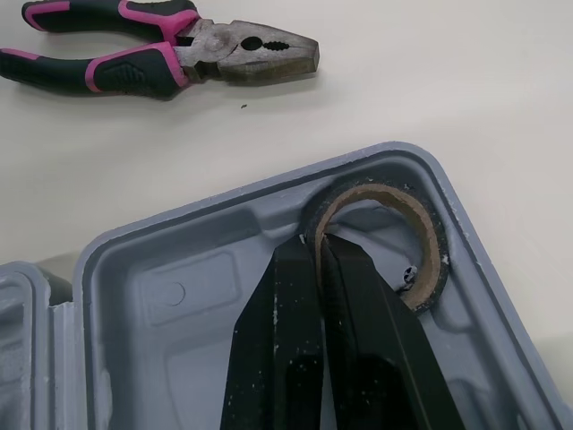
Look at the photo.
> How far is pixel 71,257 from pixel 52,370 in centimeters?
4.8
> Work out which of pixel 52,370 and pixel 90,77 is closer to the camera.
pixel 52,370
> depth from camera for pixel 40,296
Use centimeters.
10.8
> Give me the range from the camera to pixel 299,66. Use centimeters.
13.9
